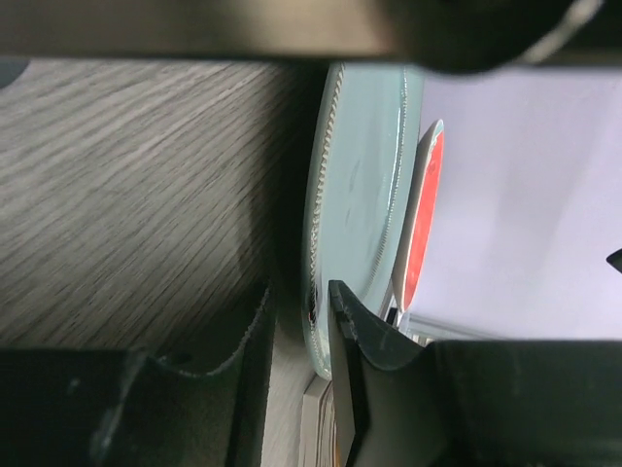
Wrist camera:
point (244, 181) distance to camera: 12.1 cm
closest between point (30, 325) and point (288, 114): point (30, 325)
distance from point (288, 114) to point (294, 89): 1.0 cm
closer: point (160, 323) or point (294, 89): point (160, 323)
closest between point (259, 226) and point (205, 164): point (205, 164)
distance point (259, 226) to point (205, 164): 3.8 cm
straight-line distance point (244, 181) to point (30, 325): 7.0 cm
